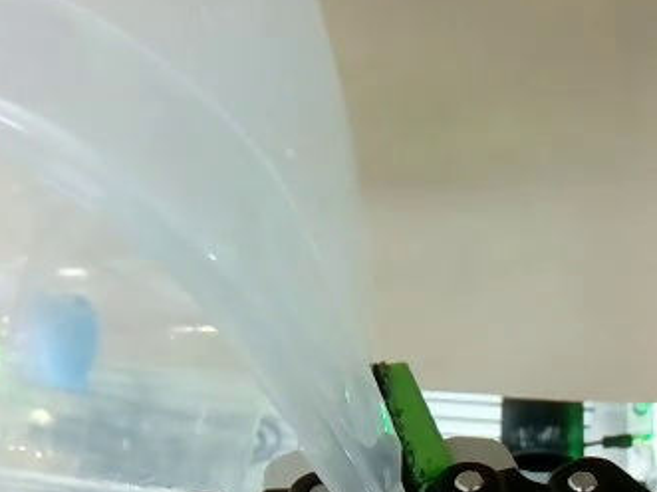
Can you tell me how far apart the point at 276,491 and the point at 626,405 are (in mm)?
374

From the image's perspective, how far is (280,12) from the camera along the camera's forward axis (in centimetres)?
28.6

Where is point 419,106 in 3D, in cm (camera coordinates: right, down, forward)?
(4.1, -6.3, 31.8)

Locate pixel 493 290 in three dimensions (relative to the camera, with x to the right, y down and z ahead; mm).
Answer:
(89, 24, 385)

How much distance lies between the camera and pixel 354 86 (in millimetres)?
317

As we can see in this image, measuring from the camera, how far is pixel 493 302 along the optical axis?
39.1cm

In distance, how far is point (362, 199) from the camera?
36.0cm

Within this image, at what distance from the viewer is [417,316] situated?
40.9cm

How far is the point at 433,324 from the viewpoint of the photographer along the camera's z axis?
0.412 metres

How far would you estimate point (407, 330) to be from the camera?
41.8cm

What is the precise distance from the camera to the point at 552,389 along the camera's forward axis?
43.2cm

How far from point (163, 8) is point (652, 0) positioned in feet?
0.642

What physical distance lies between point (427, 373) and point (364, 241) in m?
0.114

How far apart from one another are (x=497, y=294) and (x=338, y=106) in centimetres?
14.1

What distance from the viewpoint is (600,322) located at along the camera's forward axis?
384 millimetres

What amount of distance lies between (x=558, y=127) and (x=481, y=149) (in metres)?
0.038

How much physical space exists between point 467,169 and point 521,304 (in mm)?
95

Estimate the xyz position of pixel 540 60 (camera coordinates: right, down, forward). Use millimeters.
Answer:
(89, -79, 289)
